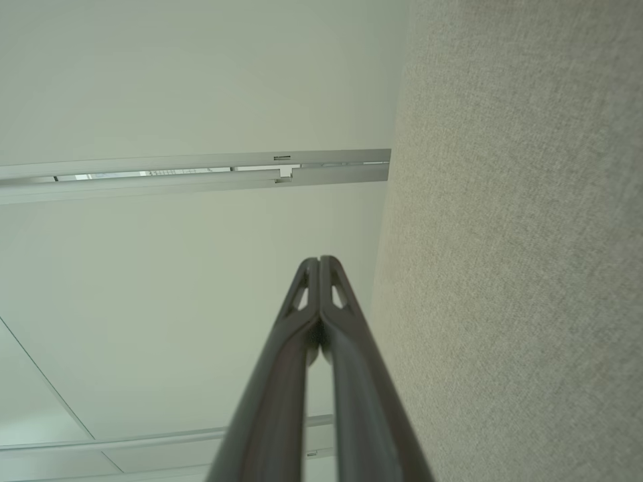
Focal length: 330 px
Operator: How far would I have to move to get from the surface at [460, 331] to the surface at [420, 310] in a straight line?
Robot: 6.4 centimetres
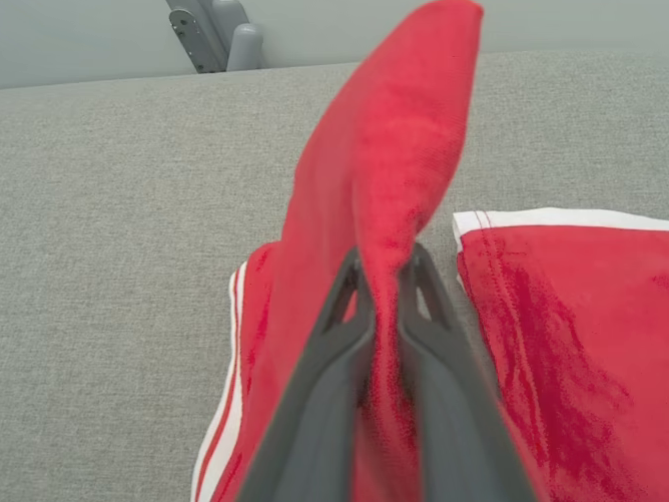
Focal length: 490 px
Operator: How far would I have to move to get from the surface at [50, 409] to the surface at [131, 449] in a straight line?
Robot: 5.5 centimetres
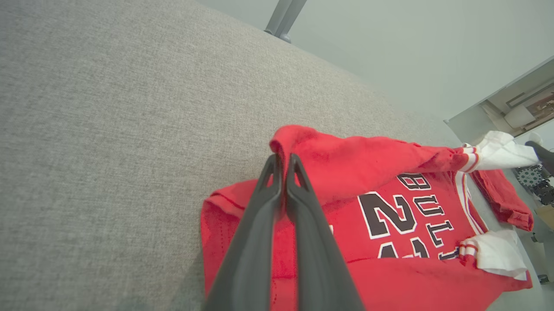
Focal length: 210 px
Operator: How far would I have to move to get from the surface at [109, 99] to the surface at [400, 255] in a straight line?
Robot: 26.5 centimetres
